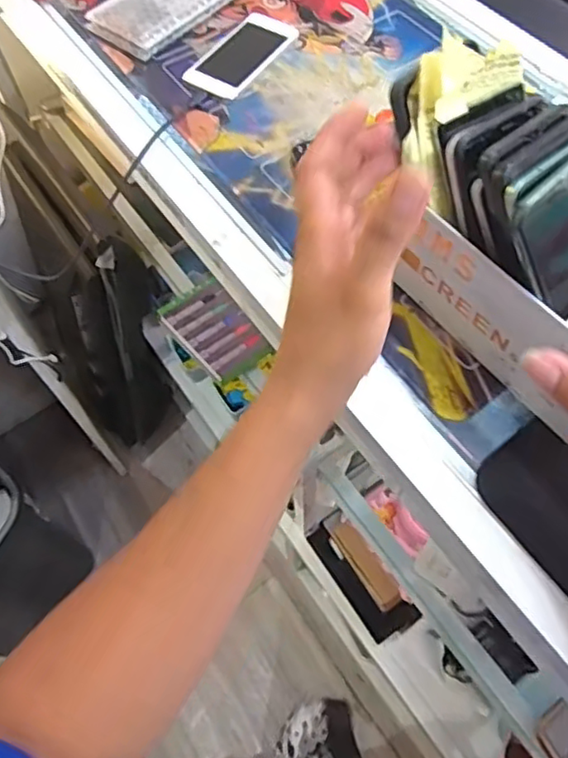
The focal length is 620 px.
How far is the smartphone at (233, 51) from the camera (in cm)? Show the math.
Edge pixels: (204, 91), (279, 20)
True size across the view ≈ 10.0 cm
Size in pixels = √((279 - 204)² + (91 - 20)²) = 103 px
Depth = focal length · true size / size in pixels = 620 · 10.0 / 103 = 60.2 cm
